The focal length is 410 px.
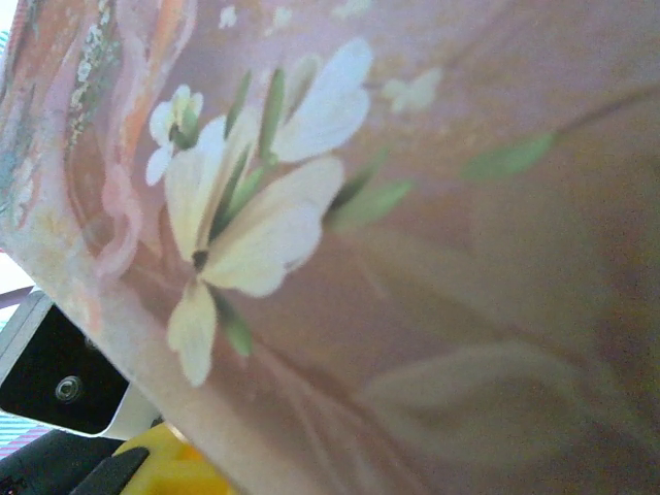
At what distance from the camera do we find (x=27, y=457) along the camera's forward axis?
19.1 centimetres

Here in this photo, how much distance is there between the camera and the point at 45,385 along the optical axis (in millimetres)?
127

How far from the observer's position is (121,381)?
0.476 ft

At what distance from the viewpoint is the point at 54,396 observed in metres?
0.128

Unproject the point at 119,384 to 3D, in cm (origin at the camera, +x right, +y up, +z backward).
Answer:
(-7.4, -4.8, -14.4)

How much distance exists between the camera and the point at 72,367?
133 mm

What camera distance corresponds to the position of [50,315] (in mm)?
131

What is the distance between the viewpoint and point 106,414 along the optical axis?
141 millimetres

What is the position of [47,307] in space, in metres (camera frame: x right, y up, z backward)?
(-0.092, -0.019, -0.133)

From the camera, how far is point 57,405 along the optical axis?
0.129 metres

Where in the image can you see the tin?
(413, 257)
